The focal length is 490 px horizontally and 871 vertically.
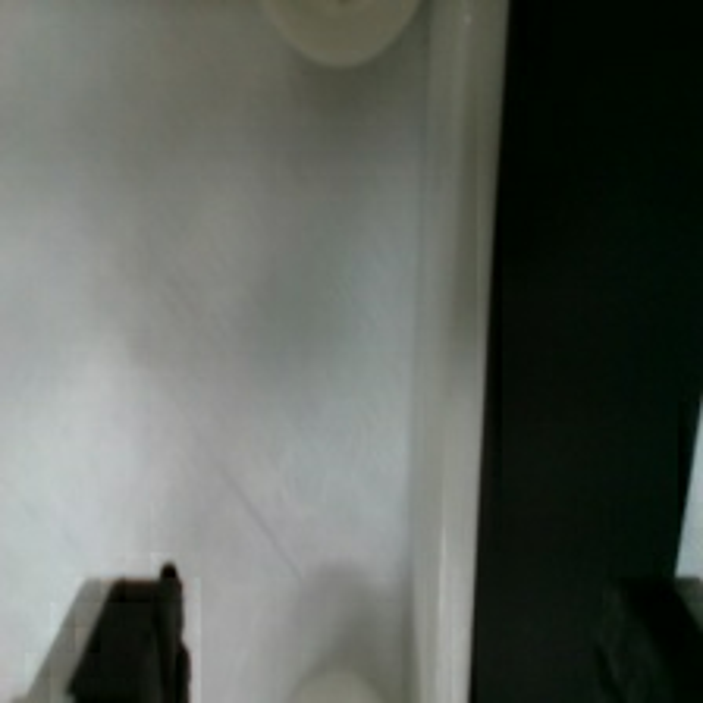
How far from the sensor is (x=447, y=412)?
11.9cm

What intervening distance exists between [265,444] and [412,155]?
5.1 cm

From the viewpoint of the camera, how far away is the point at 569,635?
0.13m

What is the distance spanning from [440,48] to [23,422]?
10.3 centimetres

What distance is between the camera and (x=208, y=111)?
4.12 inches

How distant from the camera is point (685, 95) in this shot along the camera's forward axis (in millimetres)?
110

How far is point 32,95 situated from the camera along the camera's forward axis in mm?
102

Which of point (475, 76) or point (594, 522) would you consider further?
point (594, 522)

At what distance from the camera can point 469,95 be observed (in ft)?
0.35

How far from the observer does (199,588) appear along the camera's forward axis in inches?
4.81

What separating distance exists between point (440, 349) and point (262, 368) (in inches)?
1.65

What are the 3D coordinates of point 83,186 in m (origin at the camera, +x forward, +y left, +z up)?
(0.105, 0.058, 0.019)

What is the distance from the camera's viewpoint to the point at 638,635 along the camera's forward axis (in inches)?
2.83

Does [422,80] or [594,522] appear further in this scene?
[594,522]

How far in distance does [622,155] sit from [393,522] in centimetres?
7.1

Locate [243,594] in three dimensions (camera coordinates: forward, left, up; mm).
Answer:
(123, 28, -35)

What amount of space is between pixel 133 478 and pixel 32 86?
0.169 ft

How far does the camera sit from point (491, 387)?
12.0 cm

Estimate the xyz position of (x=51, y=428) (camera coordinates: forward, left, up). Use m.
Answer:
(0.112, 0.069, -0.010)

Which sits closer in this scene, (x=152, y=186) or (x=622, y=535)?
(x=152, y=186)

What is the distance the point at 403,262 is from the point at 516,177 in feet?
0.09
